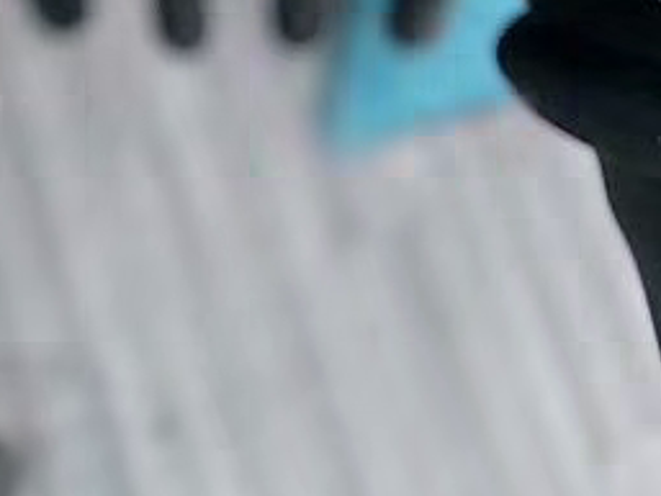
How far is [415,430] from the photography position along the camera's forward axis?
0.663 meters

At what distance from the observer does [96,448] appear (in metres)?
0.596

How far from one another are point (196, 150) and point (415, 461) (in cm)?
30.2

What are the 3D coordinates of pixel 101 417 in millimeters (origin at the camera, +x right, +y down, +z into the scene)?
(-171, 126, 599)

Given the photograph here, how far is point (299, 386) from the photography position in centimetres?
64.0

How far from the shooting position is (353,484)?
25.33 inches

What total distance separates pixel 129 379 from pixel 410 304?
0.233 meters

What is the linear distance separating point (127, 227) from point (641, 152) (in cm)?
55.9

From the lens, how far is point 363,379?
0.655m

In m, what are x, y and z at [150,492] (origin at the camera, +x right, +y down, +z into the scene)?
(-0.134, 0.179, 0.602)

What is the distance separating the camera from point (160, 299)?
24.30 inches

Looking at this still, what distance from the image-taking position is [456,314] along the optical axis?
684 millimetres

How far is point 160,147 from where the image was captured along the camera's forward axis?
62.5 cm

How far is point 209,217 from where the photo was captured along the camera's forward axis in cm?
63.3

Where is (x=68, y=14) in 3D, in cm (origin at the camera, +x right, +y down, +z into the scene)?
(-6.2, -5.6, 18.3)
